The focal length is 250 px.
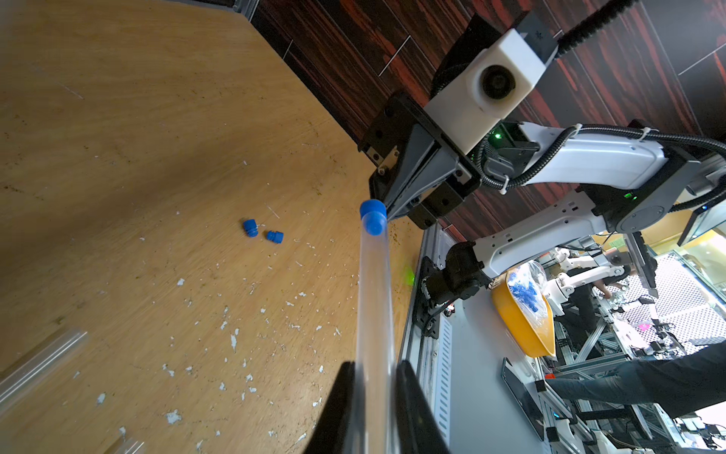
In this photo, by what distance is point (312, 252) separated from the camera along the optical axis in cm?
42.0

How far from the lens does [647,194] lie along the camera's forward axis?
0.343 meters

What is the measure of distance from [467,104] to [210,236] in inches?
12.47

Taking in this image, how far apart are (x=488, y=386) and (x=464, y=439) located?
6.51 inches

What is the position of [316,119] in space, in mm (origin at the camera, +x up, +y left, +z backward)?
(261, 140, -643)

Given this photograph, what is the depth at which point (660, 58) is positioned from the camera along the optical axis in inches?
20.24

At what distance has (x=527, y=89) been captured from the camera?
0.145 meters

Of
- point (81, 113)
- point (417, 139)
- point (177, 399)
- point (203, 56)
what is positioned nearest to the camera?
point (417, 139)

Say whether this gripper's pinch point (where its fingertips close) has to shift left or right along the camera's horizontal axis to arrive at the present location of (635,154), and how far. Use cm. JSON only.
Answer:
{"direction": "right", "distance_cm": 33.0}

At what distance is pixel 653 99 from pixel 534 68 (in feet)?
2.223

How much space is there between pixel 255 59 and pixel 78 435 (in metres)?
0.652

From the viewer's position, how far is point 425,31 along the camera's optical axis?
59.2cm

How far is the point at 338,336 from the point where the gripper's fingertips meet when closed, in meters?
0.302

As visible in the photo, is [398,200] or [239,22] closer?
[398,200]

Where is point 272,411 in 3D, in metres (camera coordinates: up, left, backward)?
(-0.183, 0.108, -0.274)

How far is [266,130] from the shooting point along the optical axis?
490 mm

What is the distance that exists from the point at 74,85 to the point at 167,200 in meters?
0.160

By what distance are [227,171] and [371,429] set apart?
0.401m

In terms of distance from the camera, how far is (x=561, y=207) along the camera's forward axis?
0.430m

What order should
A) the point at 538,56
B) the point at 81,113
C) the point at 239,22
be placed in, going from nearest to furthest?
the point at 538,56 < the point at 81,113 < the point at 239,22

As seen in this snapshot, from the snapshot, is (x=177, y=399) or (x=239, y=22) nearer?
(x=177, y=399)

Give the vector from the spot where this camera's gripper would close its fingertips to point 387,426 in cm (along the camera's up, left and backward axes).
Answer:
(-0.4, -0.4, 2.1)

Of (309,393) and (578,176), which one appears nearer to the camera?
(309,393)

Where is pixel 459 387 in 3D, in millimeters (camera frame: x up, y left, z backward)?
(-292, -174, -506)

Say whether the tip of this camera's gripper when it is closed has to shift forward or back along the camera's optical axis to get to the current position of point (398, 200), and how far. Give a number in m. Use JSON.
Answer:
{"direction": "forward", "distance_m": 0.094}

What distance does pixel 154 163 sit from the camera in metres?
0.315

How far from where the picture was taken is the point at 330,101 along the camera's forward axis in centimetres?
72.1
